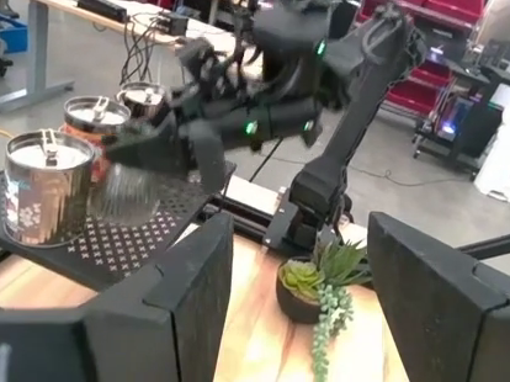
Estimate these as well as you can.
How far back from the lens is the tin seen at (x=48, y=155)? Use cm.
Somewhere near 37.2 cm.

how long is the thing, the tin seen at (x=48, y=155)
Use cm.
11.5 cm or so.

